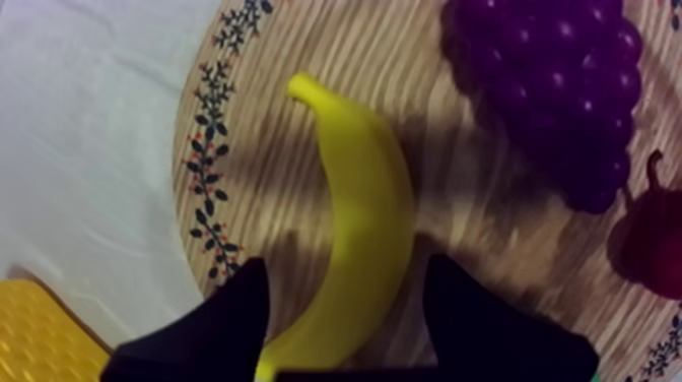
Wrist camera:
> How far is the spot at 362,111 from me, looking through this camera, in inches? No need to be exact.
7 in
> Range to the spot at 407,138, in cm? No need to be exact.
19 cm
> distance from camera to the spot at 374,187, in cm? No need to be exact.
16 cm
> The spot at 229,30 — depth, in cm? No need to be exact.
19 cm
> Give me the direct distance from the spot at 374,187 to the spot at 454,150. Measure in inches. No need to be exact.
2 in
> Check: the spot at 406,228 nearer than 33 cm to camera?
Yes
